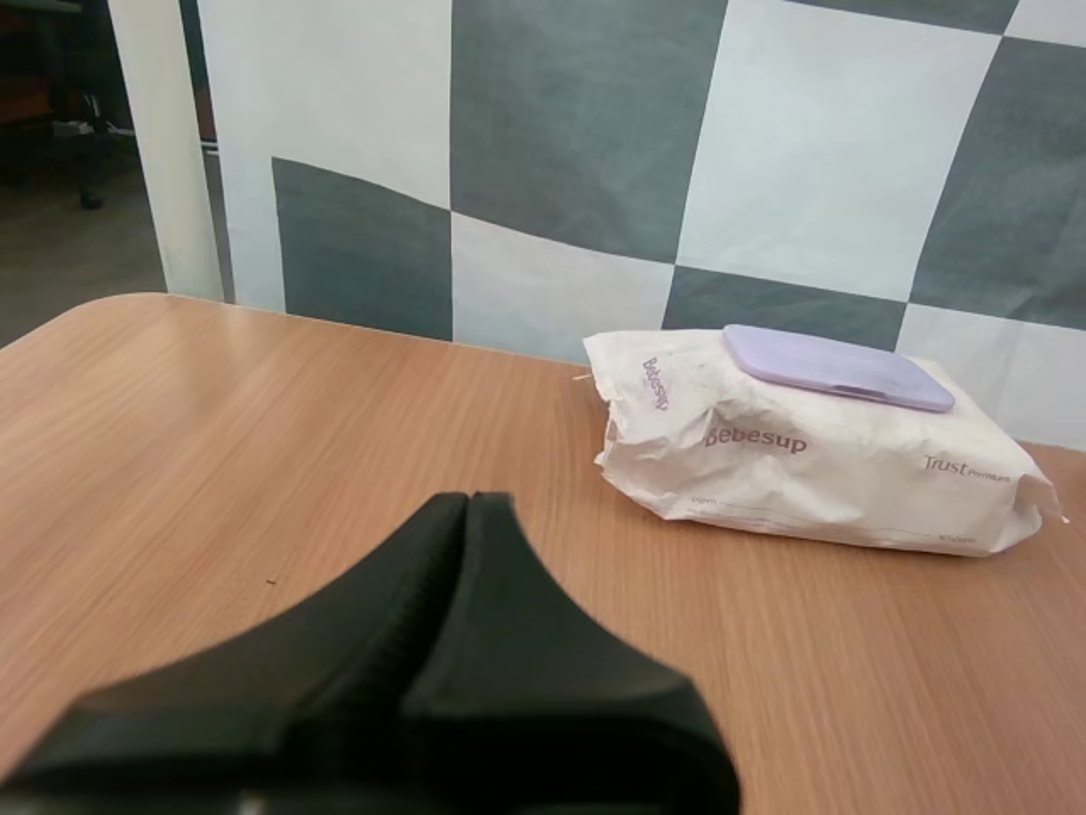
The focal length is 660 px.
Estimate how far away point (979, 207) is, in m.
0.403
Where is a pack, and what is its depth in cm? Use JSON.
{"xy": [813, 450], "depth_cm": 30.2}
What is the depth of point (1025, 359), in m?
0.429
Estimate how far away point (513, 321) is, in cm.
46.9
